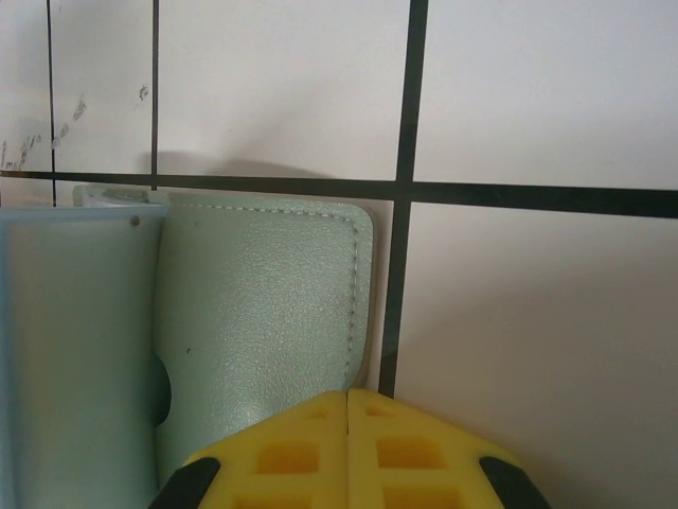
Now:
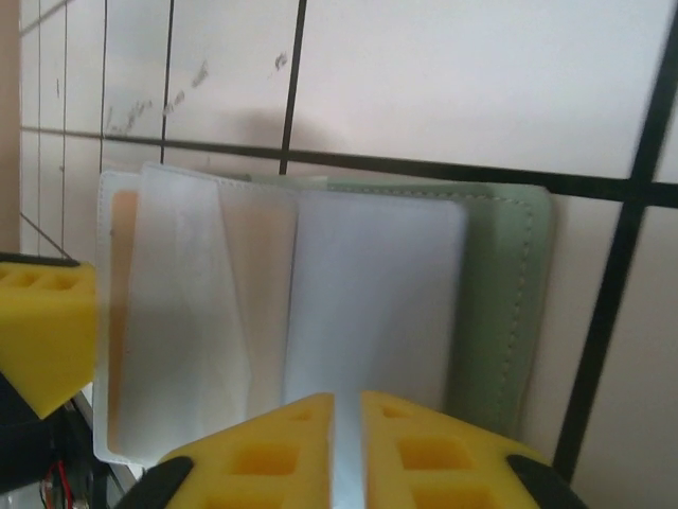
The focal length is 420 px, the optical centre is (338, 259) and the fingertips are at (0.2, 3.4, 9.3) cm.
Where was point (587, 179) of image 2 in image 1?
[367, 183]
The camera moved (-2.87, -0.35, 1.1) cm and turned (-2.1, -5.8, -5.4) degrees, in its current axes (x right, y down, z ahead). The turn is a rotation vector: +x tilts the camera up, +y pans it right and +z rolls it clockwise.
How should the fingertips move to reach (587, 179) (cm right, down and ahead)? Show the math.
Match in image 1: (367, 183)
Lens distortion: small
Corrected for the turn = (367, 183) rotated by (2.1, 5.8, 5.4) degrees = (418, 171)
Parallax in x = 418 - 587 = -169 px
Pixels from centre = 418 - 338 = 80 px
Depth = (focal length * move right - pixels from centre * move ahead) / parallax = (420 * (-2.87) - 80 * 1.1) / (-169) = (-1205.4 - 88) / (-169) = -1293.4 / (-169) = 7.7 cm
Right of the camera = (x - centre x) * depth / focal length = (587 - 338) * 7.7 / 420 = 4.6 cm
Down from the camera = (y - centre y) * depth / focal length = (179 - 259) * 7.7 / 420 = -1.5 cm
Offset = (right, down, depth) - fingertips = (4.6, -1.5, 7.7) - (0.2, 3.4, 9.3) = (4.4, -4.9, -1.6) cm
Between the fingers? no
